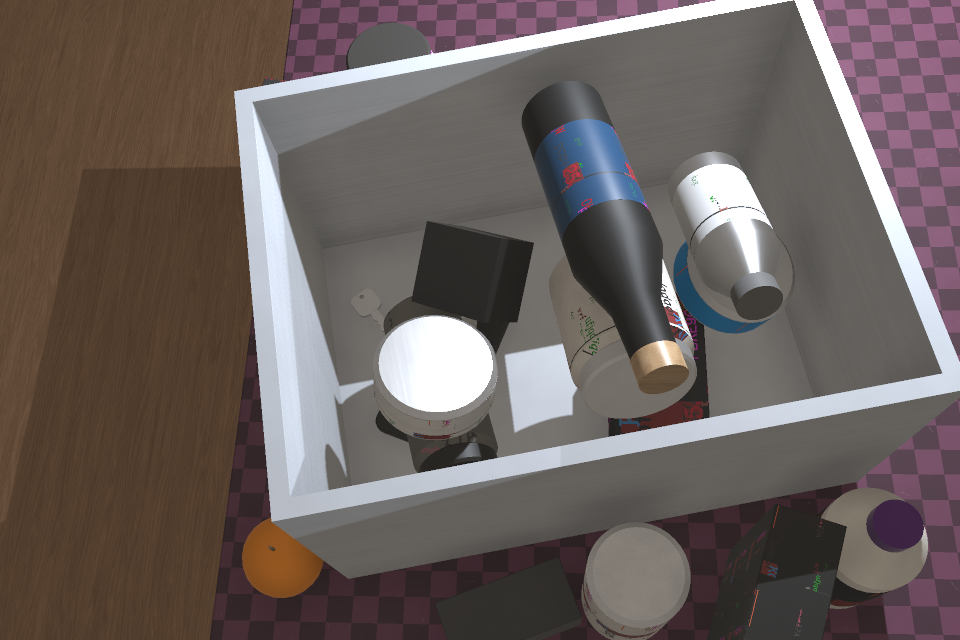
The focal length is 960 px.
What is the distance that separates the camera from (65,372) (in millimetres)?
1590

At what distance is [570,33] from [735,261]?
19.4 centimetres

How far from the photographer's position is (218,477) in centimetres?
150.0

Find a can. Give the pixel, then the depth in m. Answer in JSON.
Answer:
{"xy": [634, 581], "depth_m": 0.605}

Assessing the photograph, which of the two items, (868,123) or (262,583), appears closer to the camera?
(262,583)

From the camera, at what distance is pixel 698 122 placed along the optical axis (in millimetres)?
772

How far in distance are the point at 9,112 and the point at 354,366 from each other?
4.419 feet

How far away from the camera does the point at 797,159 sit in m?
0.705

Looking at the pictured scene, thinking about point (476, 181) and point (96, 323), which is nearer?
point (476, 181)

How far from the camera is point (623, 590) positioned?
0.604 meters

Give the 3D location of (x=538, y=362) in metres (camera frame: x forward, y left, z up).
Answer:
(0.795, -0.049, -0.035)

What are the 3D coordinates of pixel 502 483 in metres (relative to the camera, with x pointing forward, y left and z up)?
(0.550, -0.013, -0.094)

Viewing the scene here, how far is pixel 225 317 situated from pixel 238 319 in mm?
23

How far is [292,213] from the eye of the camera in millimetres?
729

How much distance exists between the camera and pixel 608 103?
0.726m

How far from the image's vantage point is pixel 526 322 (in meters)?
0.810

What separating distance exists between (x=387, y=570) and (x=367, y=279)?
0.251 meters

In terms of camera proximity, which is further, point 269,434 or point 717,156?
point 717,156
